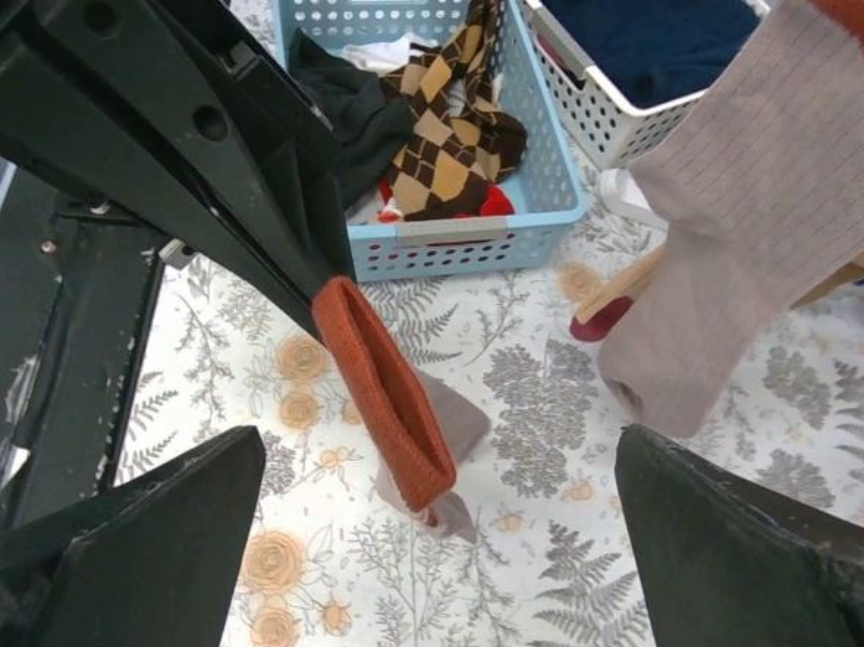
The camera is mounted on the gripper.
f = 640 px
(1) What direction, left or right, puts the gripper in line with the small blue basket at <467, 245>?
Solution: right
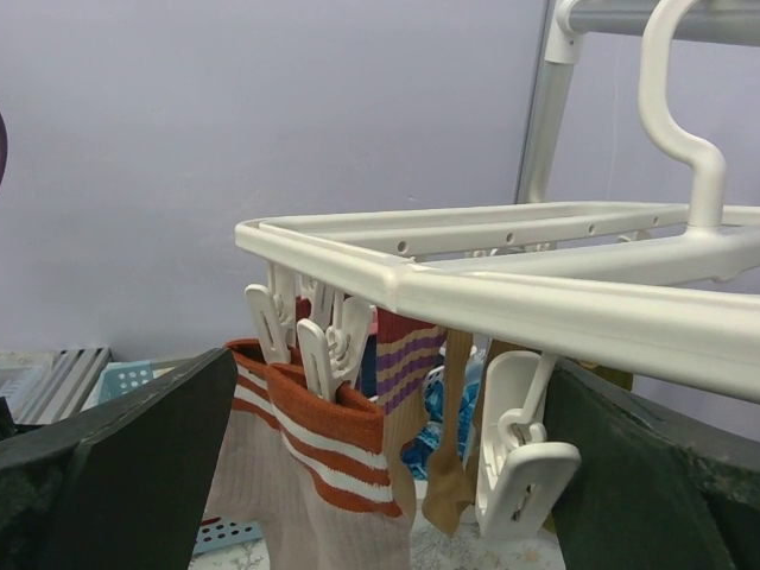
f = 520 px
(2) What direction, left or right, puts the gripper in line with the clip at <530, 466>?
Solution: right
